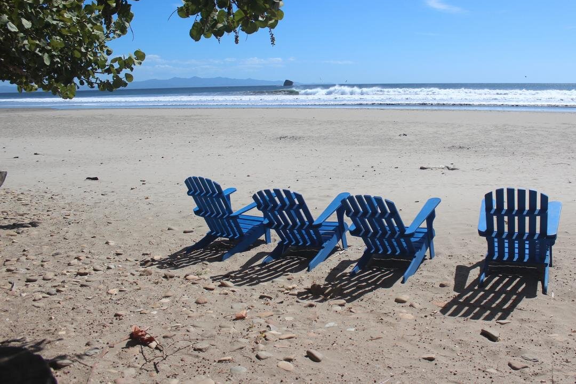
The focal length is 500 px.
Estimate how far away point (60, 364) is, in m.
3.094
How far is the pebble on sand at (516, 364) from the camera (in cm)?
314.8
